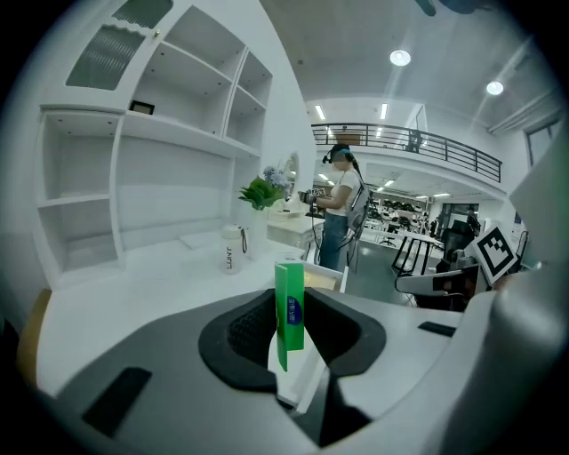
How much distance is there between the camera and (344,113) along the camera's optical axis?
3547 millimetres

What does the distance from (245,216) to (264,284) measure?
0.595 meters

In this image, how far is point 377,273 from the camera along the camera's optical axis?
2054mm

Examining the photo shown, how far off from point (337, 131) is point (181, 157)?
4893mm

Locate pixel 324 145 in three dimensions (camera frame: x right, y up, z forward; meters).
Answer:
(1.303, 2.675, 3.996)

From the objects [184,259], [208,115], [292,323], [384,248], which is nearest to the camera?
[292,323]

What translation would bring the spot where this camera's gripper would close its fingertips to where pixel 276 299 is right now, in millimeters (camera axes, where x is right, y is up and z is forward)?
(-16, -5, -11)

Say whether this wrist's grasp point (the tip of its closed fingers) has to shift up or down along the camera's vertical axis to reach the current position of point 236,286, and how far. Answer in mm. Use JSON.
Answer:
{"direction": "down", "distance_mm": 129}

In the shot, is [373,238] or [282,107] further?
[373,238]

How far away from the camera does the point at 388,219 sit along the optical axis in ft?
11.420

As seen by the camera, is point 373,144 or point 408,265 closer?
point 408,265

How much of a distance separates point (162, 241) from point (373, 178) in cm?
517.5

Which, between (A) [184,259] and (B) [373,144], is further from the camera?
(B) [373,144]

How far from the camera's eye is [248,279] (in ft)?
1.352

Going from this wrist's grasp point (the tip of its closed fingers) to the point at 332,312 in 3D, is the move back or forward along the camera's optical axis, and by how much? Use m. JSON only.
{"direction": "back", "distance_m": 0.039}

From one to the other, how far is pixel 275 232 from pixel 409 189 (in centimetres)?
489.4

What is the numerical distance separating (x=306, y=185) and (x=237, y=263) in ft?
6.612

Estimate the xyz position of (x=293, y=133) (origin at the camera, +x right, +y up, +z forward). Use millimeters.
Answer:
(104, 1170, 1517)

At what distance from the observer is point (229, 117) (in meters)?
0.729

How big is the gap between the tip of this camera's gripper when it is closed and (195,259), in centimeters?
52.1

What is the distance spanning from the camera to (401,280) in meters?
1.794

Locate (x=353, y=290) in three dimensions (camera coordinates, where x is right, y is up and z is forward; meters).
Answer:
(0.923, -0.883, 1.623)

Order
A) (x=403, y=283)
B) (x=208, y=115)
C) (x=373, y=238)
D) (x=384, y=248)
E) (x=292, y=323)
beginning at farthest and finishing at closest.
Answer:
(x=373, y=238)
(x=384, y=248)
(x=403, y=283)
(x=208, y=115)
(x=292, y=323)

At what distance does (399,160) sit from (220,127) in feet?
15.426

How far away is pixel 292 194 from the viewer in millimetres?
1872

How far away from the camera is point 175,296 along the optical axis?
10.72 inches

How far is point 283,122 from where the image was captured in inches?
49.36
